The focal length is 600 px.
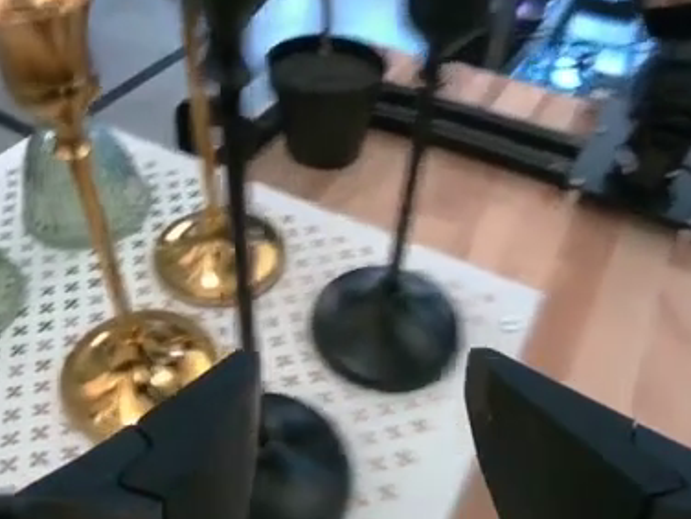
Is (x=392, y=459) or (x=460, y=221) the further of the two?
(x=460, y=221)

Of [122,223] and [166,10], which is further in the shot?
[166,10]

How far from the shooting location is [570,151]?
667mm

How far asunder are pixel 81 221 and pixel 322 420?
163 millimetres

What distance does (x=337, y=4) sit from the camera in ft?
10.341

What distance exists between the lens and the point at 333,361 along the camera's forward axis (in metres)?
0.257

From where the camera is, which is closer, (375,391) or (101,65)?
(375,391)

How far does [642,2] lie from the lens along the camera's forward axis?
0.320 m

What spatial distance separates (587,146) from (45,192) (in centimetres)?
53.8

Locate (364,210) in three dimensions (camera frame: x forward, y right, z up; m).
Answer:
(0.585, 0.018, 0.047)

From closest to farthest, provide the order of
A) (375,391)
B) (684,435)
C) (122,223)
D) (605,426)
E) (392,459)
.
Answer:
(605,426), (392,459), (375,391), (122,223), (684,435)

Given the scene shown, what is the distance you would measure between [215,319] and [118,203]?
0.087 metres

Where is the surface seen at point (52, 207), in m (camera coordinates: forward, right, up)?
(0.294, -0.149, 0.027)

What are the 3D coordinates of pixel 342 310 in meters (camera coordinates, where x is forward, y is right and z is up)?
(0.265, -0.002, -0.023)

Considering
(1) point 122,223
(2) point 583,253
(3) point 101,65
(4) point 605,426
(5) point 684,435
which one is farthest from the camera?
(3) point 101,65

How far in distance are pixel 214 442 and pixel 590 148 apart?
640 millimetres

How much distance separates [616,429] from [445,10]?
12.6 cm

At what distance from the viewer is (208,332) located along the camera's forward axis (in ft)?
0.882

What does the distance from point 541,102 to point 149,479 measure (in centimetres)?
76.5

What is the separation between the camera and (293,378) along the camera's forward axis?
0.256m

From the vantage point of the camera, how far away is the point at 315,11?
3.108 meters

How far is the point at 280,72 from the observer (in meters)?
0.582

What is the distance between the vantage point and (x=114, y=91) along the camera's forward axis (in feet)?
7.986
